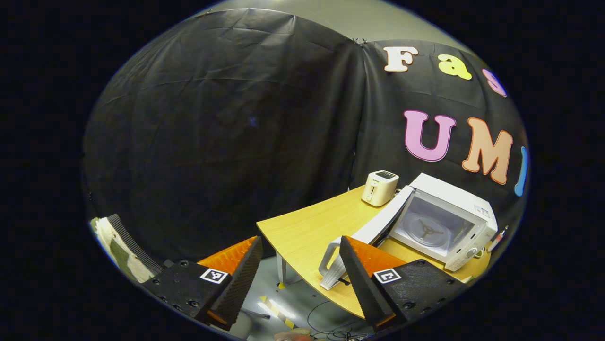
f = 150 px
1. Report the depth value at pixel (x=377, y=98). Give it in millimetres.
Approximately 821 millimetres
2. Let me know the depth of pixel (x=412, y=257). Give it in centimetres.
Approximately 33.7 centimetres
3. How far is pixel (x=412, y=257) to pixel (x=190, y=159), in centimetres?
Approximately 94.3 centimetres
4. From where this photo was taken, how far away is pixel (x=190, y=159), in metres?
Approximately 0.487 metres
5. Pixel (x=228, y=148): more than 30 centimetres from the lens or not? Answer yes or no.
Yes
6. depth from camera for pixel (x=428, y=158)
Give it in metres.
Approximately 0.623 metres
